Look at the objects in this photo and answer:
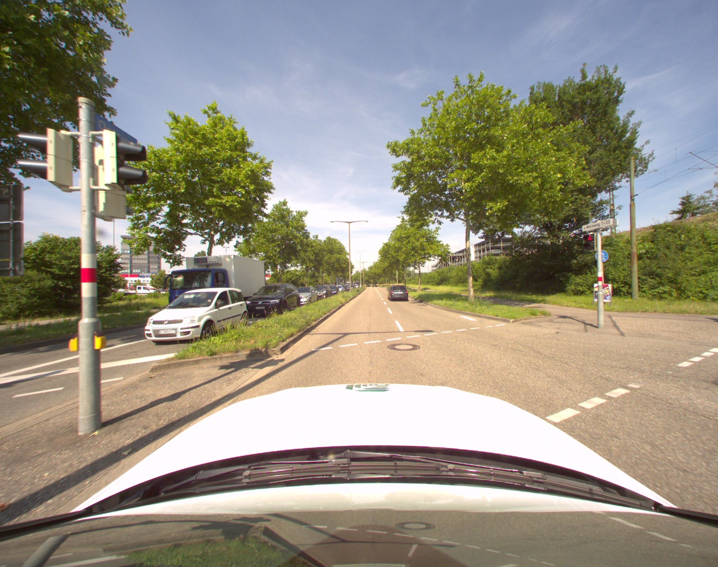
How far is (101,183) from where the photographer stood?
303 centimetres

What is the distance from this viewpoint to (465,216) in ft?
51.3

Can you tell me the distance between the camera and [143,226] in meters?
18.7

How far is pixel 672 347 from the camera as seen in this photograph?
19.8 feet

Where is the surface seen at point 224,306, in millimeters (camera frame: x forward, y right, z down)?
(8633, -4494, 775)

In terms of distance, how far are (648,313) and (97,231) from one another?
53.2 ft

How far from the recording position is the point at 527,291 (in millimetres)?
27593

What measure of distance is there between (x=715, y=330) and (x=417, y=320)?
8.29 metres

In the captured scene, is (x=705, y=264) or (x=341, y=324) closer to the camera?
(x=341, y=324)

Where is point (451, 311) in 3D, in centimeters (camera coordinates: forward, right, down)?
(1446, 468, 155)

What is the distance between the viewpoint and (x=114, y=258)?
18522 millimetres

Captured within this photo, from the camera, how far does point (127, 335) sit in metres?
9.24

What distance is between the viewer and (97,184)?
2.92 m

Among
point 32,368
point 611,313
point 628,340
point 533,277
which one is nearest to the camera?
point 32,368

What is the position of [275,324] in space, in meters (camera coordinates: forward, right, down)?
(7.81, -2.57, 1.22)

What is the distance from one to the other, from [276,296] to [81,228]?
1041 centimetres

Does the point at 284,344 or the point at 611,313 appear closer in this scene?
the point at 284,344

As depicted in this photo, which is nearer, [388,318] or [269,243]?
[388,318]

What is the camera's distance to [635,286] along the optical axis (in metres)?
15.0

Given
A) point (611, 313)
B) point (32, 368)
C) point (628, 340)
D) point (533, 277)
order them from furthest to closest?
point (533, 277) → point (611, 313) → point (628, 340) → point (32, 368)

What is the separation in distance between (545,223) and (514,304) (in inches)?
494

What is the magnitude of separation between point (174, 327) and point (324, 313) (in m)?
5.69

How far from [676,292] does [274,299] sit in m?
20.7
